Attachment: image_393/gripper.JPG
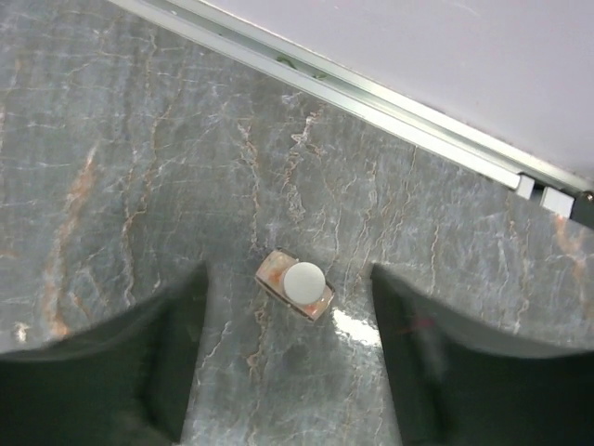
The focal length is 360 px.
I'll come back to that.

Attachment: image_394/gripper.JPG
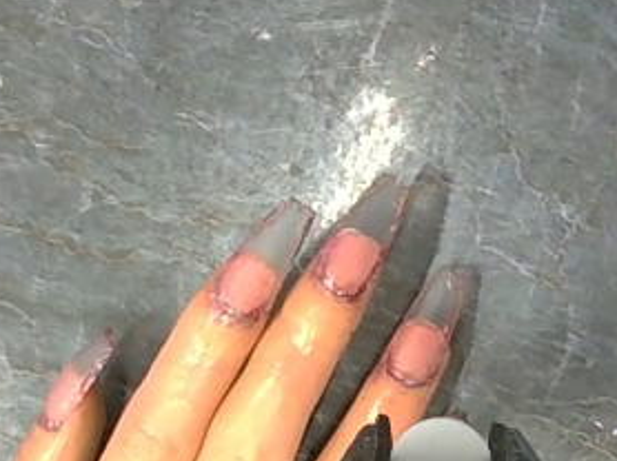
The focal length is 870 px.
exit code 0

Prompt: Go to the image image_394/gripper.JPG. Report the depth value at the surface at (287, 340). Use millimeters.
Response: Depth: 161 mm.

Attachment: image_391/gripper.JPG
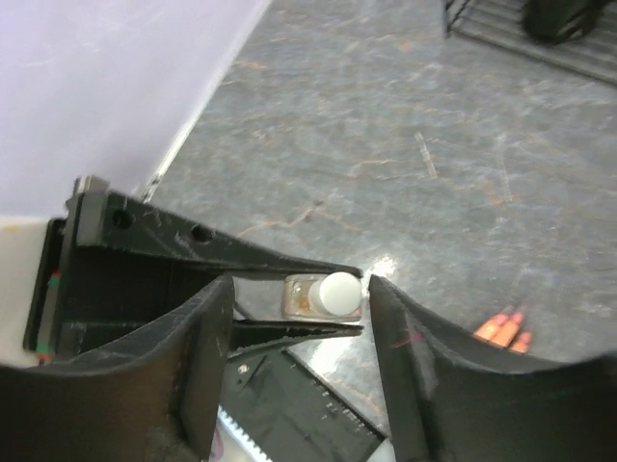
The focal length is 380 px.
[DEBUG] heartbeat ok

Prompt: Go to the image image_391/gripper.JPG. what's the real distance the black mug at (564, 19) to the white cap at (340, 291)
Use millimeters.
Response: Just about 446 mm.

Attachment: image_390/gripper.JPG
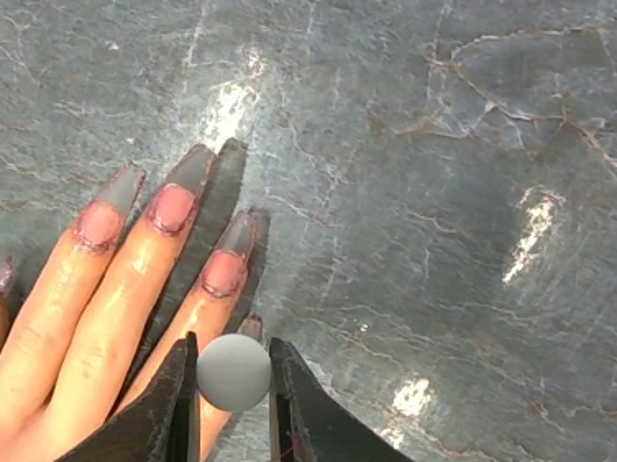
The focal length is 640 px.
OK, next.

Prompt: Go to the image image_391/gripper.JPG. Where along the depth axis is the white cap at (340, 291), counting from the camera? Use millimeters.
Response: Approximately 161 mm.

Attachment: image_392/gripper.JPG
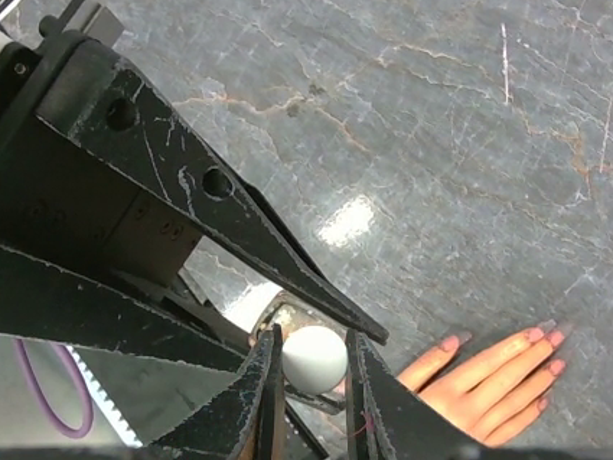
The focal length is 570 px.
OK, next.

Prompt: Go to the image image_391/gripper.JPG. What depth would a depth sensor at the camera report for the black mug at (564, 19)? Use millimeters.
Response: It's 408 mm away.

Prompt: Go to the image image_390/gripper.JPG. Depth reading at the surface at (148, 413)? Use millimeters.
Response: 96 mm.

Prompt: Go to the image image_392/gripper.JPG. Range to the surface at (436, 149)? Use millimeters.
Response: It's about 458 mm away.

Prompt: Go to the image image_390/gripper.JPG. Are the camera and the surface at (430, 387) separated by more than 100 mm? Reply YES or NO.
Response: YES

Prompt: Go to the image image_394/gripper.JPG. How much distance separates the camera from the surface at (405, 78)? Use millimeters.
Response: I'd estimate 170 mm.

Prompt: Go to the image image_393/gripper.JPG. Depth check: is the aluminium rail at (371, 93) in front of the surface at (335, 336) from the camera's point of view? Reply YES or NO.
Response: NO

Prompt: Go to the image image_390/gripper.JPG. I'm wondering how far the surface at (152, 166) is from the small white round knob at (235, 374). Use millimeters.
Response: approx 73 mm

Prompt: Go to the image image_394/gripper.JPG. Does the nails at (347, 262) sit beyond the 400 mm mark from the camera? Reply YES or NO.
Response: NO

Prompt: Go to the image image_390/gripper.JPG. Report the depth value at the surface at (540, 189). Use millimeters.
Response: I'd estimate 160 mm.

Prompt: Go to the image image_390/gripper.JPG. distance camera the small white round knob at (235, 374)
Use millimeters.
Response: About 134 mm from the camera.

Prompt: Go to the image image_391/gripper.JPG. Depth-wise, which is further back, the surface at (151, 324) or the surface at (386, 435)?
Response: The surface at (386, 435), by depth.

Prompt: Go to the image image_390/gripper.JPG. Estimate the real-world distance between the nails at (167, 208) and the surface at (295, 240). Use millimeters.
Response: It comes to 36 mm.

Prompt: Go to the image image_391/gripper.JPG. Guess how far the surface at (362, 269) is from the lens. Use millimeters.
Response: That's 484 mm.

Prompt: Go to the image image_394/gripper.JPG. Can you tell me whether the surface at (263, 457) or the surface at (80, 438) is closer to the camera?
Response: The surface at (263, 457) is nearer the lens.

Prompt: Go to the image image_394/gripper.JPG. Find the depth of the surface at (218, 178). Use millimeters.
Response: Around 189 mm.

